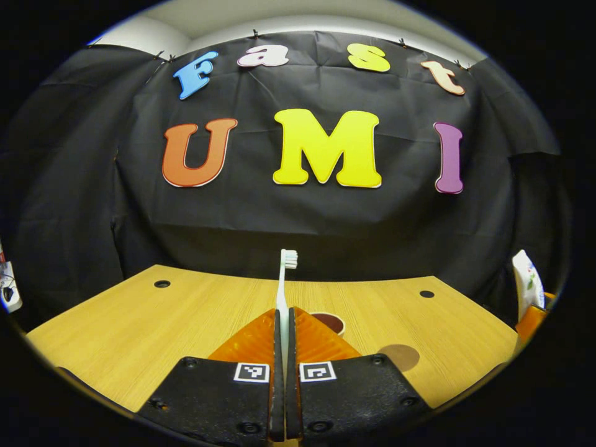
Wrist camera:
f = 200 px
Of the two, point (205, 127) and the wooden desktop seen at (138, 323), which is closest to the camera? Tell me briefly.
Going with the wooden desktop seen at (138, 323).
Hey, which is nearer the camera, the cup seen at (331, 321) or point (297, 104)? Tell me briefly.
the cup seen at (331, 321)
How long would a straight line from point (297, 104) to point (205, 127) be, in inches? Round it. Tell me briefly.
Close to 13 inches.
Please tell me whether the round brown coaster seen at (400, 356) or point (426, 162) is farther from the camera. Tell me briefly.
Looks like point (426, 162).
Check whether point (267, 303) lies at a greater depth than point (279, 159).
no
How far is point (272, 180) from me, looking through this camera, in inches? Round it. Tell me briefly.
It's 23 inches away.
